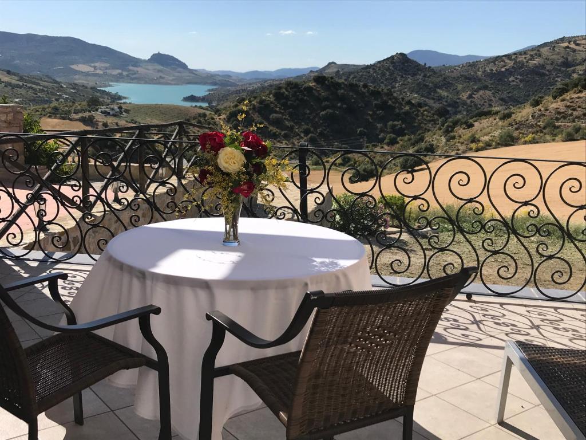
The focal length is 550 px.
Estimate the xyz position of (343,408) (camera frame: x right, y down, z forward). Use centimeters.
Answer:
(15, 57, 166)

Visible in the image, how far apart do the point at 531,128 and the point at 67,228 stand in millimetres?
27362

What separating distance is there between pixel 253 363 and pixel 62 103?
34032 millimetres

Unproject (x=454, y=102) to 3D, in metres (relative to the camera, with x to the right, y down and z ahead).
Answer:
(12.15, -8.79, 41.09)

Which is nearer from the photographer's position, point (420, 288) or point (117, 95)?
point (420, 288)

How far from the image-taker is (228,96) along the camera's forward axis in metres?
48.1

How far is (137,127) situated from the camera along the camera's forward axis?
20.6ft

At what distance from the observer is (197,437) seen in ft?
6.71

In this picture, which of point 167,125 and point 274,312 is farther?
point 167,125

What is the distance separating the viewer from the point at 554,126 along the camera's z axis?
27609 mm

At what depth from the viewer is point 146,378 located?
6.98ft

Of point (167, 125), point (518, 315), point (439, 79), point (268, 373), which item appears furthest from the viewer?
point (439, 79)

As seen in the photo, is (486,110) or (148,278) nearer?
(148,278)

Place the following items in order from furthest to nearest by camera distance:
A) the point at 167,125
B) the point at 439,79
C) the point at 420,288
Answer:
the point at 439,79 > the point at 167,125 > the point at 420,288

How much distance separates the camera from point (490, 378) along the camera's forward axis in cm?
290

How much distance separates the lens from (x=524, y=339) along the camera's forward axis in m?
3.40

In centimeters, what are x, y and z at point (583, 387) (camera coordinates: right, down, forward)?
(105, 60, 197)

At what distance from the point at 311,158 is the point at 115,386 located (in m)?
32.2

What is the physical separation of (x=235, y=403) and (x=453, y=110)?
134ft

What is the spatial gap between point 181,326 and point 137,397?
0.40 m

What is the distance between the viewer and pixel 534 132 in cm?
2772

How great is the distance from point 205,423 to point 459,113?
40975 mm

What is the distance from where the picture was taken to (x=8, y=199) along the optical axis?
736 cm
